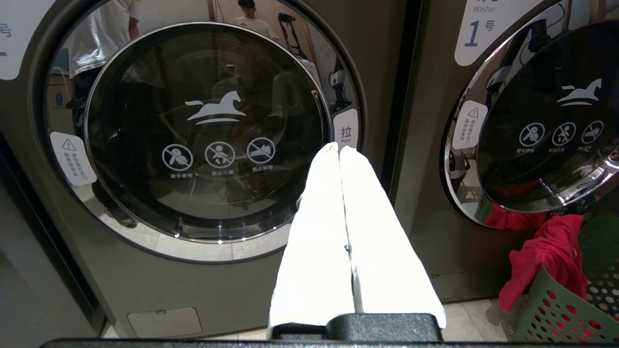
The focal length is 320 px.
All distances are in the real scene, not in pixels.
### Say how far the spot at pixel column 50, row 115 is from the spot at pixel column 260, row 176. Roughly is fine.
14in.

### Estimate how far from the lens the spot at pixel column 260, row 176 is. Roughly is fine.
25in.

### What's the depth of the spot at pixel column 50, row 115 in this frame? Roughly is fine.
20in.

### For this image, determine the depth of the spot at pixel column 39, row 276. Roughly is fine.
28in.

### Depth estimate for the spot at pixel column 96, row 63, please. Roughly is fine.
19in.

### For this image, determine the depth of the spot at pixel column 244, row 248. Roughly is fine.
28in.

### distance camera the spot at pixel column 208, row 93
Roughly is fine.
21in.

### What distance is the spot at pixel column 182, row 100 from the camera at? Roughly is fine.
21in.

